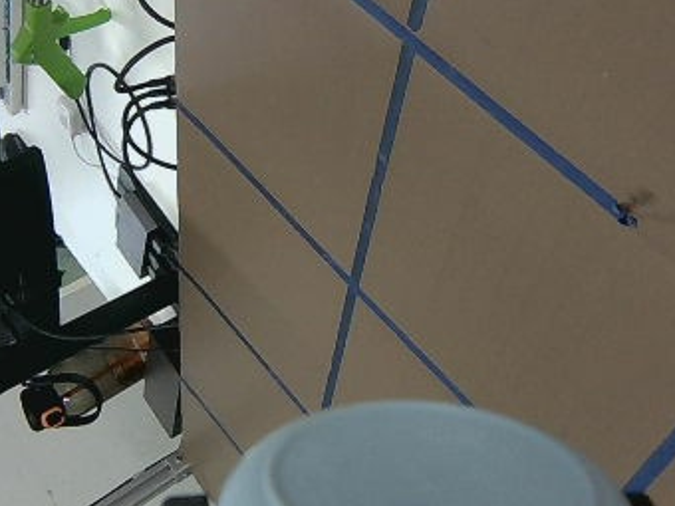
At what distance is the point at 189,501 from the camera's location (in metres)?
0.153

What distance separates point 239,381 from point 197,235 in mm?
192

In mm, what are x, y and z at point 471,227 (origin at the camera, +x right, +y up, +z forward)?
(80, 16, 552)

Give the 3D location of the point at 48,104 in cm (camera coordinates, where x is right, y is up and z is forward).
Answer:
(-41.4, 21.3, 131.3)

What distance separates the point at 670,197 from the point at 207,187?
48.7 centimetres

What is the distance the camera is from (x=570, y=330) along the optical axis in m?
0.526

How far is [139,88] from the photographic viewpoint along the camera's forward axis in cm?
86.6

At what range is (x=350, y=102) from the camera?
59.0cm

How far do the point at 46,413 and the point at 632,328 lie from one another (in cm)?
103.5

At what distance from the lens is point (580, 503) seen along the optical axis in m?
0.128

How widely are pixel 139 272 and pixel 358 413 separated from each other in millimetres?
1136

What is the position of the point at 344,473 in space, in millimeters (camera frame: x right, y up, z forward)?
(1, -31, 133)

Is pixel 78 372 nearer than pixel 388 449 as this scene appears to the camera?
No

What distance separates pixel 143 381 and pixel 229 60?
30.46 inches

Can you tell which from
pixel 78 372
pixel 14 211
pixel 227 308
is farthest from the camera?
pixel 78 372

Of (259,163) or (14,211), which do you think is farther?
(14,211)

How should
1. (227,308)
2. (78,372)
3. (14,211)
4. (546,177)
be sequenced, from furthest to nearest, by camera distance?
(78,372) > (14,211) > (227,308) > (546,177)

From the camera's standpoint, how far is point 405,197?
0.592m

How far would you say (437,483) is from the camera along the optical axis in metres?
0.132

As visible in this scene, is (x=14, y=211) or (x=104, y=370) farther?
(x=104, y=370)

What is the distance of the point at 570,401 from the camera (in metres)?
0.559

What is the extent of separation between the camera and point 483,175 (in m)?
0.522

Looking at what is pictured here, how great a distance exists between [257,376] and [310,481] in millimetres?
834
